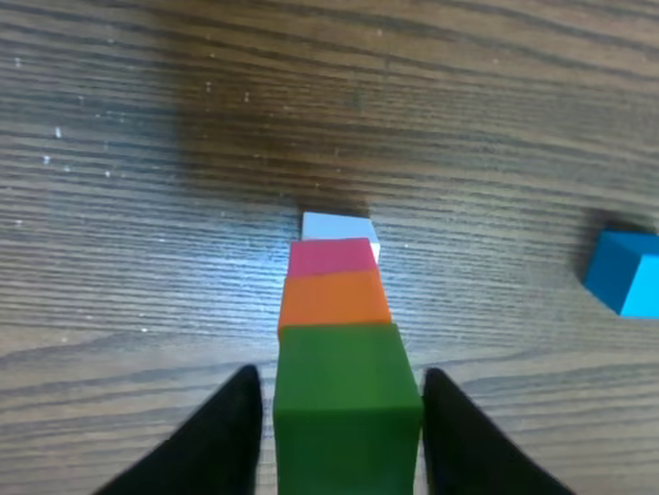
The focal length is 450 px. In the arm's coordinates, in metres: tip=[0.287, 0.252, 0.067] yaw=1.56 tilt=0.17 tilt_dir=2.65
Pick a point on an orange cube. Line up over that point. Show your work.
Orange cube: pixel (338, 297)
Spot straight below the gripper: (345, 390)
Offset right in the image ~ -0.001 m
Offset up in the image ~ 0.015 m
Image right, in the arm's axes = (cos(yaw), sin(yaw)) = (cos(1.56), sin(1.56)) = (0.011, 1.000)
Image up, in the arm's axes = (-sin(yaw), cos(yaw)) = (-1.000, 0.011)
Move = offset right * image right + offset up * image up = -0.001 * (0.011, 1.000) + 0.015 * (-1.000, 0.011) = (-0.015, -0.001) m
Goal = tip + move = (0.287, 0.252) + (-0.015, -0.001) = (0.272, 0.251) m
Distance to move = sqrt((-0.015)**2 + (-0.001)**2) = 0.015 m
Lined up to begin with (within 0.02 m)? 0.015 < 0.02, so yes
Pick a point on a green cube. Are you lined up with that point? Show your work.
Green cube: pixel (348, 403)
Spot straight below the gripper: (345, 390)
Offset right in the image ~ -0.001 m
Offset up in the image ~ 0.011 m (as if seen from straight overhead; perspective puts the point's pixel below the landing spot)
Image right, in the arm's axes = (cos(yaw), sin(yaw)) = (cos(1.56), sin(1.56)) = (0.011, 1.000)
Image up, in the arm's axes = (-sin(yaw), cos(yaw)) = (-1.000, 0.011)
Move = offset right * image right + offset up * image up = -0.001 * (0.011, 1.000) + 0.011 * (-1.000, 0.011) = (-0.011, -0.001) m
Goal = tip + move = (0.287, 0.252) + (-0.011, -0.001) = (0.276, 0.251) m
Distance to move = sqrt((-0.011)**2 + (-0.001)**2) = 0.011 m
Lined up (within 0.02 m)? 0.011 < 0.02, so yes
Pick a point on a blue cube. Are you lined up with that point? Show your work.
Blue cube: pixel (645, 272)
Spot straight below the gripper: (345, 390)
Offset right in the image ~ 0.112 m
Offset up in the image ~ 0.003 m
Image right, in the arm's axes = (cos(yaw), sin(yaw)) = (cos(1.56), sin(1.56)) = (0.011, 1.000)
Image up, in the arm's axes = (-sin(yaw), cos(yaw)) = (-1.000, 0.011)
Move = offset right * image right + offset up * image up = 0.112 * (0.011, 1.000) + 0.003 * (-1.000, 0.011) = (-0.002, 0.112) m
Goal = tip + move = (0.287, 0.252) + (-0.002, 0.112) = (0.285, 0.364) m
Distance to move = sqrt((-0.002)**2 + 0.112**2) = 0.112 m
Lined up (within 0.02 m)? 0.112 >= 0.02, so no
